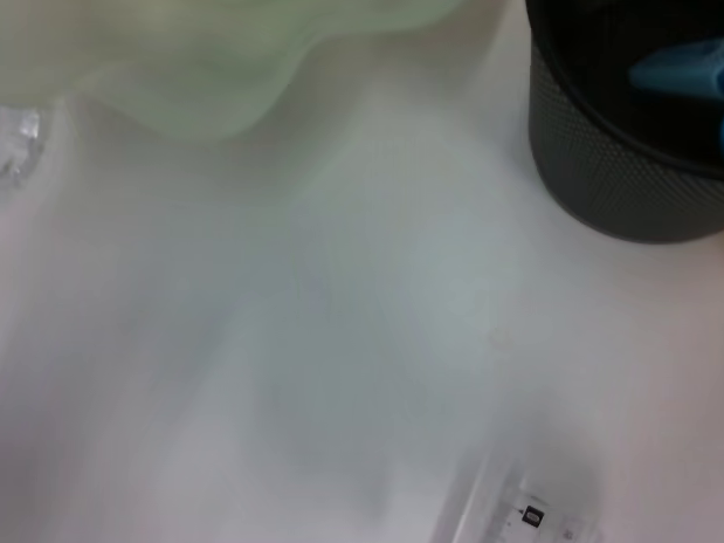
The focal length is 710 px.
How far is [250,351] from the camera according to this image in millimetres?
246

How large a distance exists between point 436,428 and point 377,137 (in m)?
0.100

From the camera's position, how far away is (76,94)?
10.67 inches

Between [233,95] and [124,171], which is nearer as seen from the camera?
[233,95]

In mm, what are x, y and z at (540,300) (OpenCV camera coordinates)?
(57, 9, 225)

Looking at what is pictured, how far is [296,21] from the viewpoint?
25.1 cm

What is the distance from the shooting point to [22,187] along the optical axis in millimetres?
273

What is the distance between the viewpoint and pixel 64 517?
25.7 cm

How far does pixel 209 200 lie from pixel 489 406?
121 millimetres

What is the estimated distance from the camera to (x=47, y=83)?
21.8cm

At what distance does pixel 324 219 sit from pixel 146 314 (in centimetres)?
7.4

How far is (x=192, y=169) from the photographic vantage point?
0.845 feet

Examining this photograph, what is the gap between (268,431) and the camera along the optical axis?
0.242m

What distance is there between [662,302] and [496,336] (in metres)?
0.051

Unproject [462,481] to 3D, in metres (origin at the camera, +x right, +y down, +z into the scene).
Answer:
(0.032, 0.067, 0.226)

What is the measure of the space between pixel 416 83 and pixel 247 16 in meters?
0.067

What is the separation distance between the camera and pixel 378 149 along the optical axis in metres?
0.242

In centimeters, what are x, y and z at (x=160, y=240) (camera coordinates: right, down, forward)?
(-7.3, -1.1, 25.8)

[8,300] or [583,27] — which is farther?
[8,300]

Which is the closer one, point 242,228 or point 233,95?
point 233,95

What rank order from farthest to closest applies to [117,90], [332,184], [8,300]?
[8,300] → [332,184] → [117,90]

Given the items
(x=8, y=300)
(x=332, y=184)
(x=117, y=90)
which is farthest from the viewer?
(x=8, y=300)
